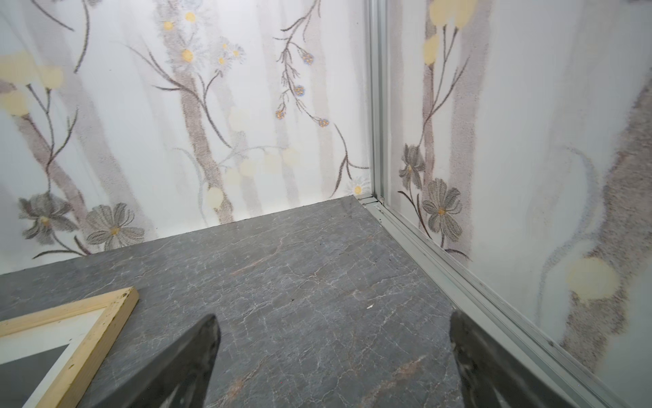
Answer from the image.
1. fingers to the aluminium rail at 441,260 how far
346 millimetres.
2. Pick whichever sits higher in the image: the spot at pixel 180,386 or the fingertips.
The fingertips.
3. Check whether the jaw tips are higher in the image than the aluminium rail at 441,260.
No.
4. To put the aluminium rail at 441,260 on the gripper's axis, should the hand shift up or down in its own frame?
Down.
